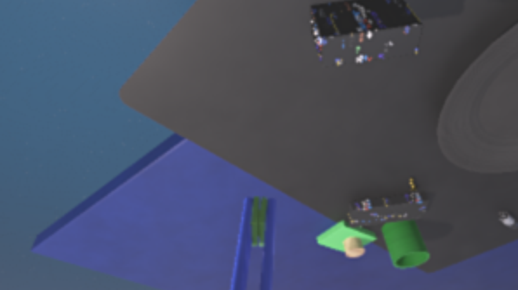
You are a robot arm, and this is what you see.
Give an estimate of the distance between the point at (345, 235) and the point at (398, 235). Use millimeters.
81 mm

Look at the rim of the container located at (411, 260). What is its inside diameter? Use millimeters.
47 mm

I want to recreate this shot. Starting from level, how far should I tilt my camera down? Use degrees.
44°

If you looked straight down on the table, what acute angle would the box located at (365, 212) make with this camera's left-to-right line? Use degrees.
7°

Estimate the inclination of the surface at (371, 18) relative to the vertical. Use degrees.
0°

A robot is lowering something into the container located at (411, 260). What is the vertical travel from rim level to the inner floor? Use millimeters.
54 mm

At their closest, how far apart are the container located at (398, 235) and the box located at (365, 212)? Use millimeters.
15 mm

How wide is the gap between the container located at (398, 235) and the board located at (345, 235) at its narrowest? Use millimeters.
13 mm

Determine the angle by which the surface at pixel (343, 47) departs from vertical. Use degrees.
90°

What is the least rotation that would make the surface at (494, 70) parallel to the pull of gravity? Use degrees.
75°

